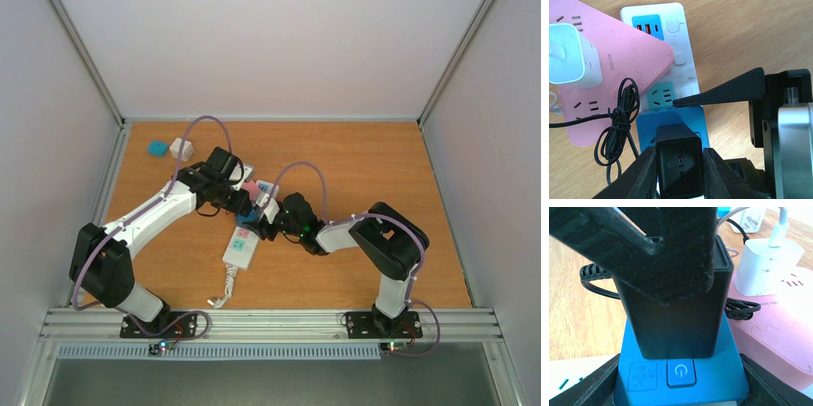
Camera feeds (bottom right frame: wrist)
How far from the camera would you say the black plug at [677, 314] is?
Its depth is about 2.2 in.

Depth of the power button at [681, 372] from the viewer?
That's 2.8 in.

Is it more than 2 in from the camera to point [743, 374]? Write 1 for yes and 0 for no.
1

